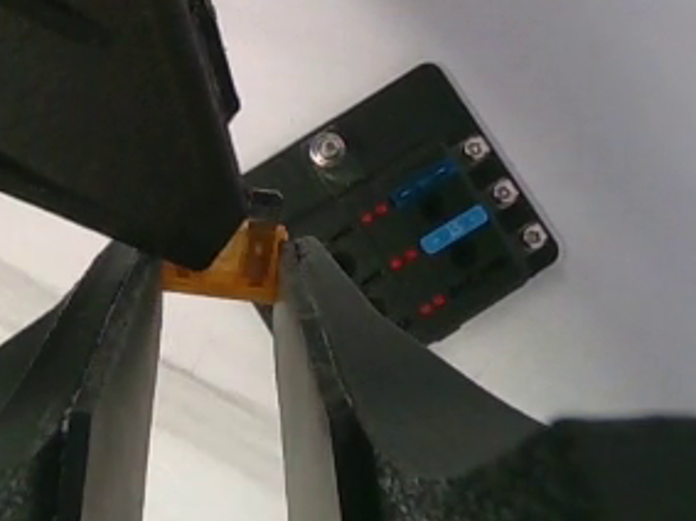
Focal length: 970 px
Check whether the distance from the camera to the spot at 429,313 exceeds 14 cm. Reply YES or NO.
YES.

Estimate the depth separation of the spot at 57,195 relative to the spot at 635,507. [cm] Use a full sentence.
Along the optical axis, the spot at 57,195 is offset behind the spot at 635,507 by 8.2 cm.

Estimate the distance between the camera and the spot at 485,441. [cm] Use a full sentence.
The spot at 485,441 appears at a camera distance of 7.6 cm.

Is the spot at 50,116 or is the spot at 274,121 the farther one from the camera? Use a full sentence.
Checking the spot at 50,116 against the spot at 274,121, the farther from the camera turns out to be the spot at 274,121.

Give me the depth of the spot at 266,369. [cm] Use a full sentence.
The camera sees the spot at 266,369 at a depth of 29.3 cm.

